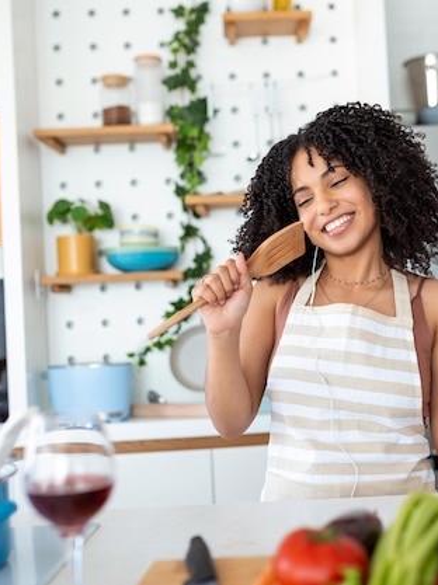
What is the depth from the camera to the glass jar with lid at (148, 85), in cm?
298.8
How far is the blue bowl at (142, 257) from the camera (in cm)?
291.4
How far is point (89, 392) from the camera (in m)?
2.660
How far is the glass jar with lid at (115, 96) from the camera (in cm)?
295.9
